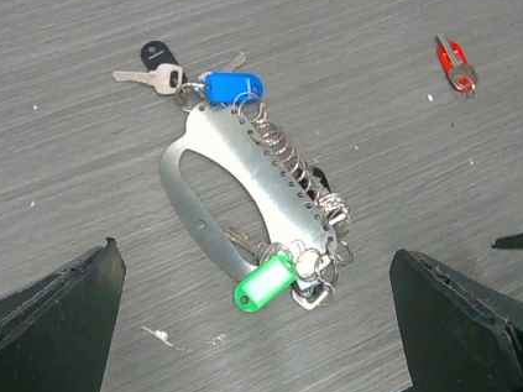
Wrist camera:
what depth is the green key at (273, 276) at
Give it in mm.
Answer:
About 331 mm from the camera.
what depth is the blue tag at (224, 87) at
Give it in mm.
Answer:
About 356 mm from the camera.
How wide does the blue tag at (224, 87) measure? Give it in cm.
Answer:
Just about 2.3 cm.
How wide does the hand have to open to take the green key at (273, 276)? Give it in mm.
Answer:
I'd estimate 23 mm.
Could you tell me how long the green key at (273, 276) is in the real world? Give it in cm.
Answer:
It measures roughly 4.8 cm.
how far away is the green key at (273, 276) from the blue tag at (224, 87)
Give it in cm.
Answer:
Just about 14.2 cm.
